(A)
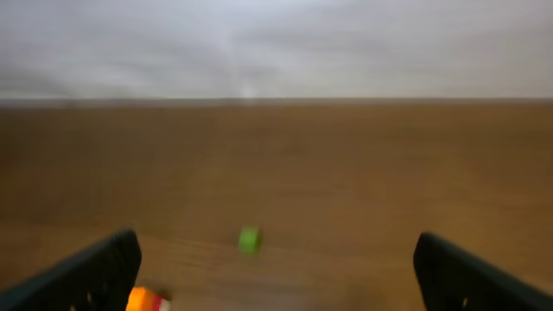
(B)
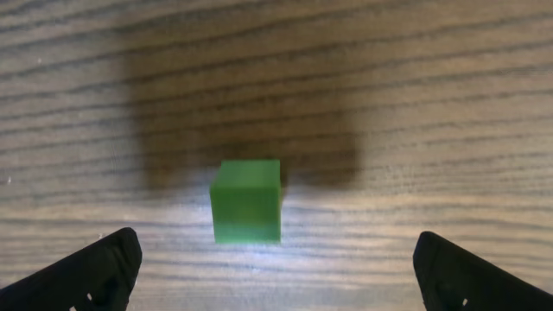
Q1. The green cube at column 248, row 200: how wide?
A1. I'd estimate 2.7 cm.

